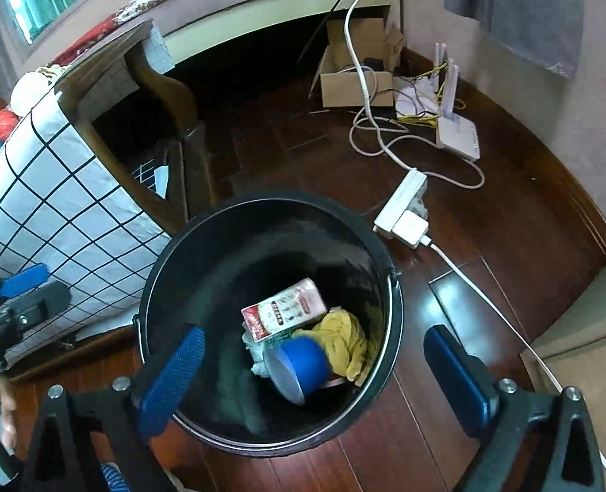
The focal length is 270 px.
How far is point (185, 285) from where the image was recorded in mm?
285

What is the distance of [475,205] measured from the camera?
0.474 meters

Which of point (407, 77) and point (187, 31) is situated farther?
point (407, 77)

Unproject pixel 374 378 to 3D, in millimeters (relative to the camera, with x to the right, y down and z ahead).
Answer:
(47, 88, 161)

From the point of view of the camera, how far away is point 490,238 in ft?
1.427

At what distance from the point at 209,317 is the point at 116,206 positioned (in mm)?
180

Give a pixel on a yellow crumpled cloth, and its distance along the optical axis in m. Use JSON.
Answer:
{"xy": [346, 339], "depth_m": 0.317}

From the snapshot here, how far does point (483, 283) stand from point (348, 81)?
23.06 inches

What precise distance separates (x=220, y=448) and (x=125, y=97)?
77.5 centimetres

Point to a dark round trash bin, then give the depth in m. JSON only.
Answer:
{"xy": [156, 279], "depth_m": 0.246}

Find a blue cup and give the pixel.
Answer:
(304,365)

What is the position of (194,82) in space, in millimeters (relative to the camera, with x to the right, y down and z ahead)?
(-377, -560, 752)

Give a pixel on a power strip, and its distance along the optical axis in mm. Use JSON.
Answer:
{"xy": [404, 208], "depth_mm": 435}

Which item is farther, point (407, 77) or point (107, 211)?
point (407, 77)

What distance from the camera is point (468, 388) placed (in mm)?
65

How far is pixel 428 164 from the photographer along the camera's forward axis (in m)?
0.542

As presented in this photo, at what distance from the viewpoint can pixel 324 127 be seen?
2.216ft

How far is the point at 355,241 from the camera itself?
0.235 metres

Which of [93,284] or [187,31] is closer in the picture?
[93,284]

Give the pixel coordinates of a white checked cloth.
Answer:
(59, 217)

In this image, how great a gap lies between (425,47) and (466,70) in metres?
0.193

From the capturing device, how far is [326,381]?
304 mm

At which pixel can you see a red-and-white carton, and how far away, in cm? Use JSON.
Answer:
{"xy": [286, 308], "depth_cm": 32.4}
